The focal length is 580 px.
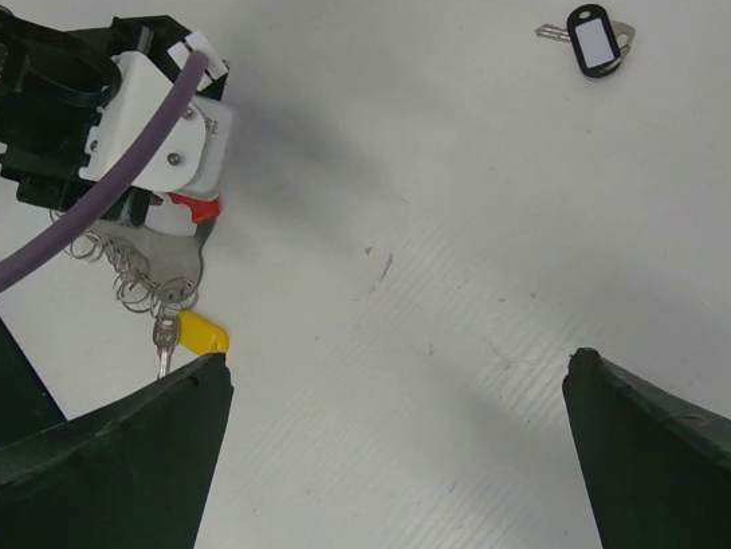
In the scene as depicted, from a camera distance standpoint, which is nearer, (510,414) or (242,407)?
(510,414)

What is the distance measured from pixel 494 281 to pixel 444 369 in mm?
55

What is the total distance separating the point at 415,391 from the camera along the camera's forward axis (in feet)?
1.038

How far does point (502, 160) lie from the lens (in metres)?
0.324

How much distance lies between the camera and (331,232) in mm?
361

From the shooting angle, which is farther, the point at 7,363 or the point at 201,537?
the point at 7,363

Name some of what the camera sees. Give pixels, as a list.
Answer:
- keyring (598, 43)

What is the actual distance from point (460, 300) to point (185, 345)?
18.9cm

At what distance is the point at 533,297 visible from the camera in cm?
30.0

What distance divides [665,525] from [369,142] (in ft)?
0.993

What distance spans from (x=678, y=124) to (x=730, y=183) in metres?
0.040

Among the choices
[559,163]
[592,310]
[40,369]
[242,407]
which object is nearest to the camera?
[592,310]

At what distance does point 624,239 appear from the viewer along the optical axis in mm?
287

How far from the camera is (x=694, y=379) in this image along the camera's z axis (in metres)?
0.260

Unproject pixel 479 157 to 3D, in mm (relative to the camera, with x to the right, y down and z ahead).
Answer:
(66, -67, 330)

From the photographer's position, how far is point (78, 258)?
17.77 inches

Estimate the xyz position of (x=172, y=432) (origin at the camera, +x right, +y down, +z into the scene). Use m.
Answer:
(-0.037, 0.031, 0.113)

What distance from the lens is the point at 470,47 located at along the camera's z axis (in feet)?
1.140
